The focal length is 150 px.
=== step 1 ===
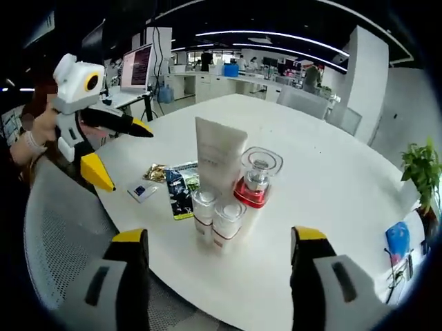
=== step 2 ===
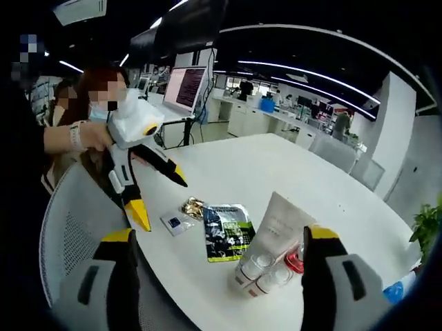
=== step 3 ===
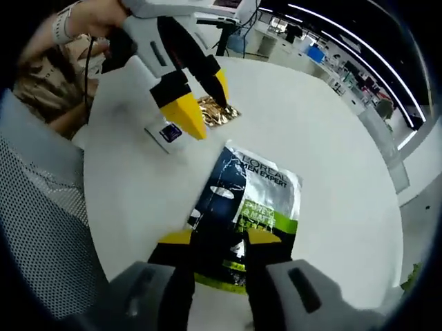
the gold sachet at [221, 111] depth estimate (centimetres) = 21.0
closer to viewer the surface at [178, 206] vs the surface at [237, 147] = surface at [178, 206]
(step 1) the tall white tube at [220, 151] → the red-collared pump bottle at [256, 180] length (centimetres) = 4.6
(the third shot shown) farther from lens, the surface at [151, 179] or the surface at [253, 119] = surface at [253, 119]
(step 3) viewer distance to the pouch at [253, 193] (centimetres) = 15.3
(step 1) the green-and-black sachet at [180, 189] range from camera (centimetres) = 30.7
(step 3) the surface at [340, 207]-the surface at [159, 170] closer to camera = surface at [159, 170]
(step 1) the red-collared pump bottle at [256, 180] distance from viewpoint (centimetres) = 13.9
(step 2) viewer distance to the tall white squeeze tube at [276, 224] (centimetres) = 15.0
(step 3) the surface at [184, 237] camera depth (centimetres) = 9.2
